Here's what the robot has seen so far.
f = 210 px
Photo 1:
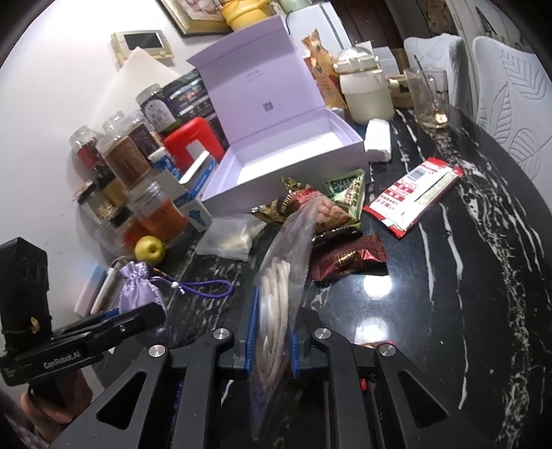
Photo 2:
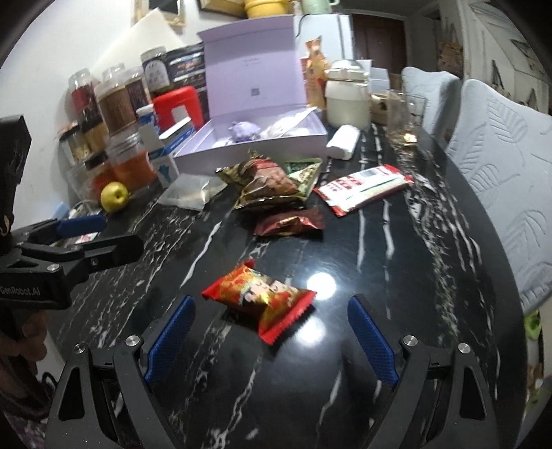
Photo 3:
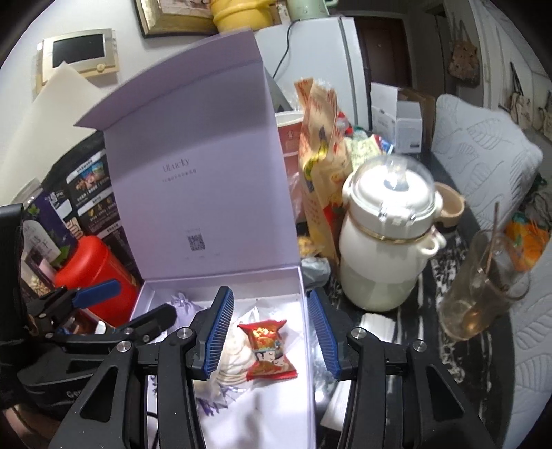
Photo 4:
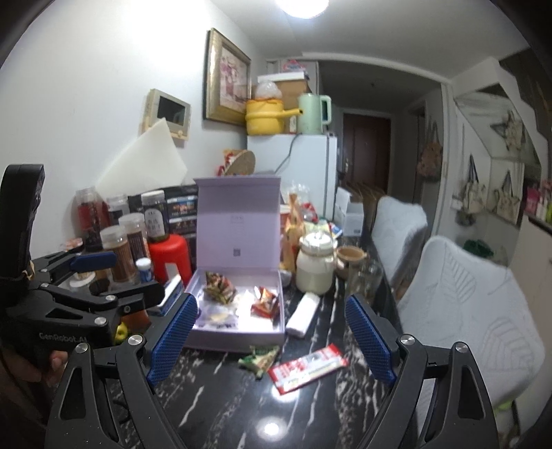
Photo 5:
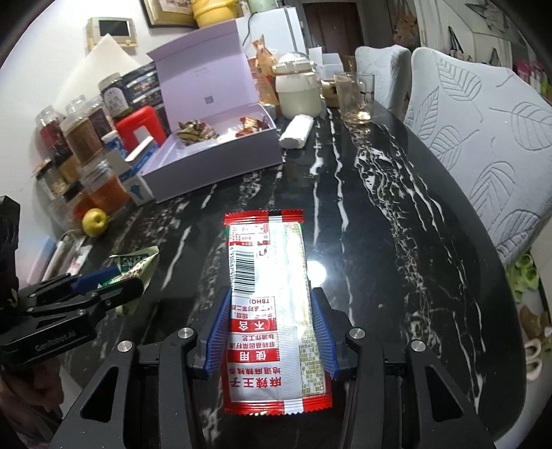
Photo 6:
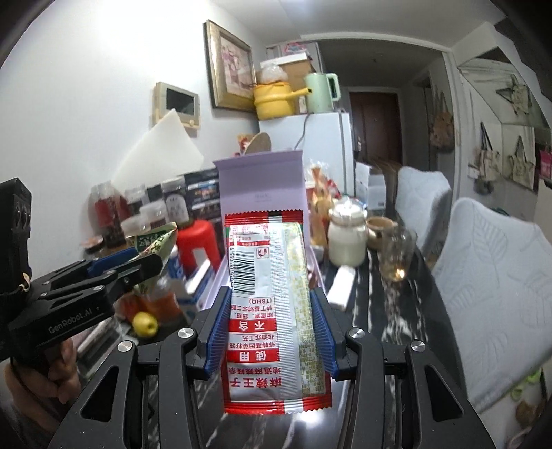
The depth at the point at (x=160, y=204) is 15 in.
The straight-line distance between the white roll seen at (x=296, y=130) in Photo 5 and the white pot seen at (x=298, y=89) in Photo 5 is 5 in.
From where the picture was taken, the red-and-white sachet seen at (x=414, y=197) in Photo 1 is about 7 in away.
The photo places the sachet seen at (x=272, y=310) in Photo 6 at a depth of 4 in.
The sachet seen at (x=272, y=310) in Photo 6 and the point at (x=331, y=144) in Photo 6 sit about 44 in from each other.
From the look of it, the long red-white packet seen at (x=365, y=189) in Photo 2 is 9 in from the camera.
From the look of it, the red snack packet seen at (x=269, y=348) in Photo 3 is 7 in from the camera.
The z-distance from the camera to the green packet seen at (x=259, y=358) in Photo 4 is 13 in.
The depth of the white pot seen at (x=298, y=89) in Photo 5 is 14 in.
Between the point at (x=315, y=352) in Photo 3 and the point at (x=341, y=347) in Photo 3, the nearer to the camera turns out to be the point at (x=341, y=347) in Photo 3.
